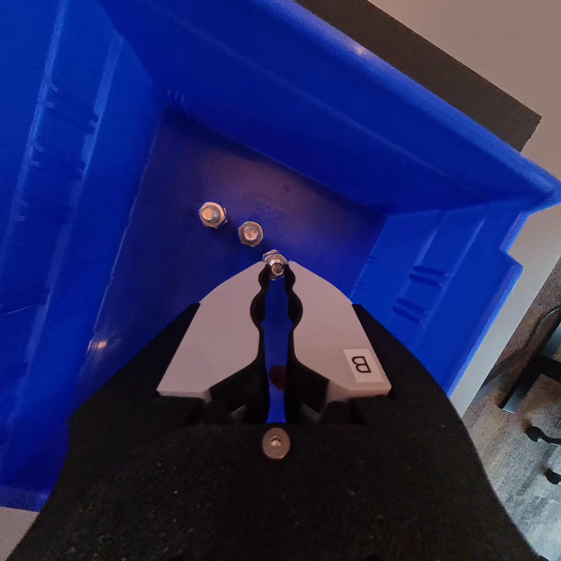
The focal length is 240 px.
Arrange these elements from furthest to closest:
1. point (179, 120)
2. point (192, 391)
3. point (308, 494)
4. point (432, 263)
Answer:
point (179, 120) > point (432, 263) > point (192, 391) > point (308, 494)

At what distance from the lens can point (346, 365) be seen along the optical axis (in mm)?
71

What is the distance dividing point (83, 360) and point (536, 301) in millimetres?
1577

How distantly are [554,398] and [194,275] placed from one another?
188.8 cm

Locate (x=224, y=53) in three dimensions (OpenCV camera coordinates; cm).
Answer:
(-2.3, -9.4, 9.7)

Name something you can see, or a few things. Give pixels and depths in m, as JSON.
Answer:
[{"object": "blue bin", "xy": [303, 100], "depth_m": 0.105}, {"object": "silver bolt", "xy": [276, 267], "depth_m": 0.145}]

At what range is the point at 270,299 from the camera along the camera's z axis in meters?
0.199

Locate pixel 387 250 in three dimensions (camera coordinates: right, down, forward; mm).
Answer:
(84, -24, 184)

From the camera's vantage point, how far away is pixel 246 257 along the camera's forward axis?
0.189 meters

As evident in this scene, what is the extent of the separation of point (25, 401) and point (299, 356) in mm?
183

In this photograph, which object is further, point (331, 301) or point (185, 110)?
point (185, 110)

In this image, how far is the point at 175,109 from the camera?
15.9 cm

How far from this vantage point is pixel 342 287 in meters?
0.206

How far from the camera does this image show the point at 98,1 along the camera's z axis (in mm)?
95

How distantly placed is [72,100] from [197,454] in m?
0.144

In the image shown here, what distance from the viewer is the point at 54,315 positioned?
13.9 cm

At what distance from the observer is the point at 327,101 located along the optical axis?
0.101 m

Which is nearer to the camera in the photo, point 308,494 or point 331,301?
point 308,494
